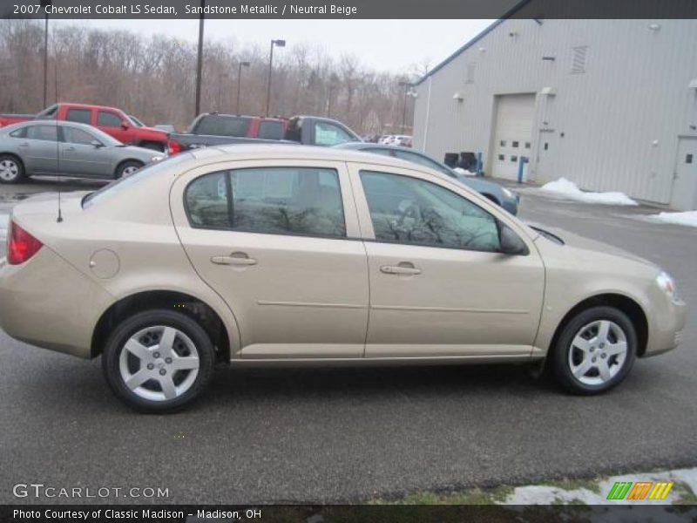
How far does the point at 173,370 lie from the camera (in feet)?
12.9

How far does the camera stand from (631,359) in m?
4.63

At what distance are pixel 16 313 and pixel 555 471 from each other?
3160 mm

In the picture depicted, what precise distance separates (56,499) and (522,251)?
3.06 m

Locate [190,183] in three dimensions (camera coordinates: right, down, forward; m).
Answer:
(-0.97, -0.48, 4.02)

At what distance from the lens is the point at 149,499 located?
3.08m

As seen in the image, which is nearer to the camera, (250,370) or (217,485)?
(217,485)

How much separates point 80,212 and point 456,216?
2.37 meters

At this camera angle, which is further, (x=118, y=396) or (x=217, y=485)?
(x=118, y=396)

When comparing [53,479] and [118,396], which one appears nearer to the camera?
[53,479]

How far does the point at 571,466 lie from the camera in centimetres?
361

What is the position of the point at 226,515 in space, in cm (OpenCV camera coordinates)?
(-56, 116, 300)

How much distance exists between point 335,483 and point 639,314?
2642 millimetres

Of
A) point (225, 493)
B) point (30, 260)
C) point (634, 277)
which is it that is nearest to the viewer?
point (225, 493)

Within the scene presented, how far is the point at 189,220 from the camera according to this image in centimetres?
395

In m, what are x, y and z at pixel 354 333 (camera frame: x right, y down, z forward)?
(0.04, 0.45, 4.14)

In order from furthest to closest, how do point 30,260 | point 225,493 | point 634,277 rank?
point 634,277 > point 30,260 > point 225,493

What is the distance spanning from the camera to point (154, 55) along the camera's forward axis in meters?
58.8

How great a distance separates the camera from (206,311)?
13.4 ft

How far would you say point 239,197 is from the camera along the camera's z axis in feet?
13.3

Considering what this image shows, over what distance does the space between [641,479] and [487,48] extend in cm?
3226

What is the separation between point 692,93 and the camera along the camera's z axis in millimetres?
21188

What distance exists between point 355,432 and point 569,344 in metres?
1.66
